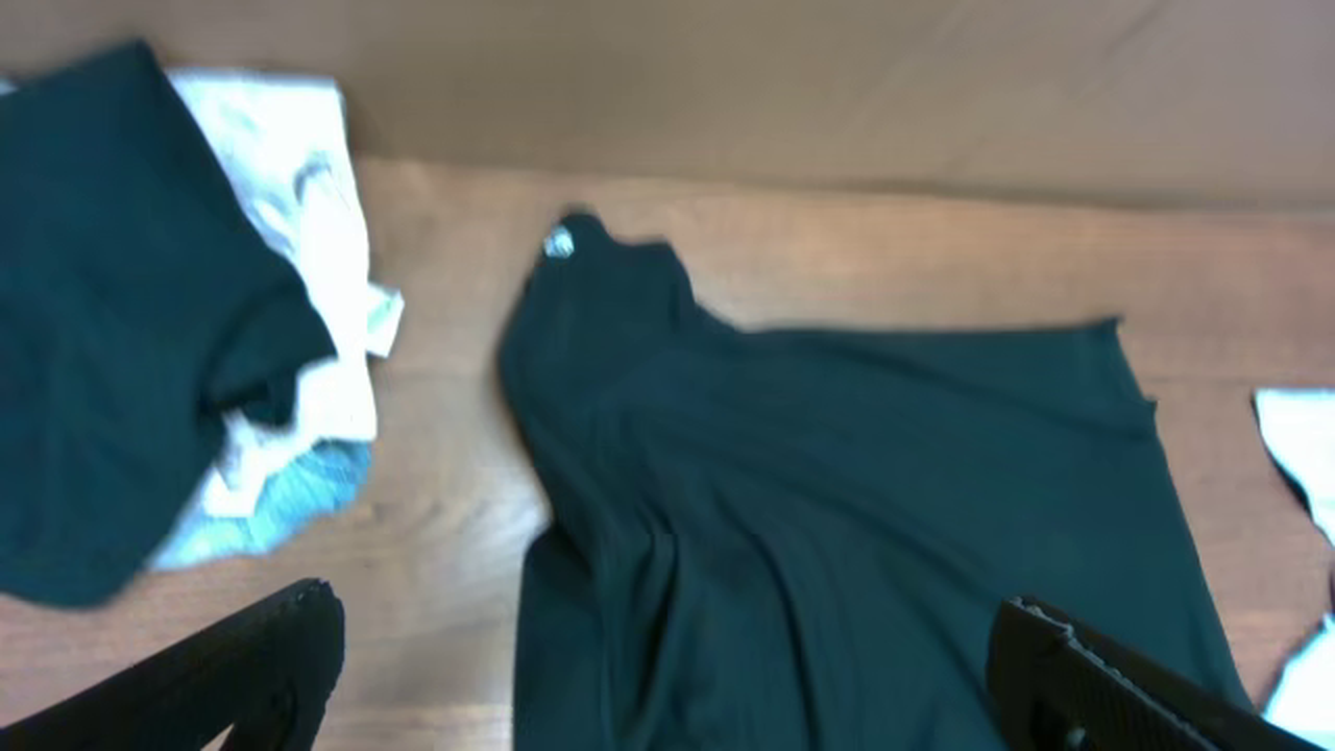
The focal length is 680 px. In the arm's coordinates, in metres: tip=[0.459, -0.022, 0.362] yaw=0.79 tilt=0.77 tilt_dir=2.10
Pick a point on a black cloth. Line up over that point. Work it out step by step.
Black cloth: pixel (822, 487)
Where the gripper would land: (528, 579)
Gap right in the image ≈ 0.209 m
Gap up in the image ≈ 0.068 m
Image right, in the arm's axes = (cos(yaw), sin(yaw)) = (cos(0.79), sin(0.79)) = (0.704, 0.710)
Image up, in the arm's axes = (-sin(yaw), cos(yaw)) = (-0.710, 0.704)
Move = gap right · image right + gap up · image up = 0.209 · (0.704, 0.710) + 0.068 · (-0.710, 0.704) = (0.099, 0.196) m
Target = tip + move = (0.459, -0.022) + (0.099, 0.196) = (0.558, 0.174) m
Length of the move = √(0.099² + 0.196²) = 0.220 m
Lined up before moving (within 0.02 m)? 0.220 ≥ 0.02, so no
